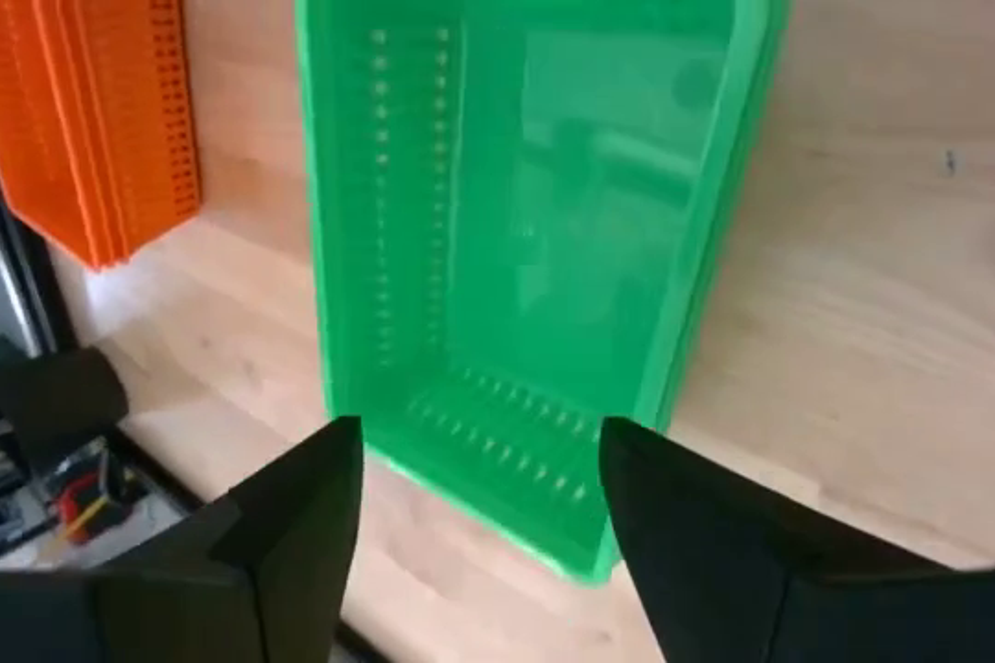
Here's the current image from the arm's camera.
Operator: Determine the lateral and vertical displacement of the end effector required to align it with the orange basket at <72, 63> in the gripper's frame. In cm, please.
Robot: 17.5 left / 8.0 up
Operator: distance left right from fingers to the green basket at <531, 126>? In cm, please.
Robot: 2.0 right
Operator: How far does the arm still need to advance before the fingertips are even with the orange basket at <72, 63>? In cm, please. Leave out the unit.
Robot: 19.2
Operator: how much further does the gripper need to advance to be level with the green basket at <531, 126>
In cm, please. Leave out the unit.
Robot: 11.7
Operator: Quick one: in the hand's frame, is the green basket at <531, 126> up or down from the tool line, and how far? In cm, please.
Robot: 5.3 up
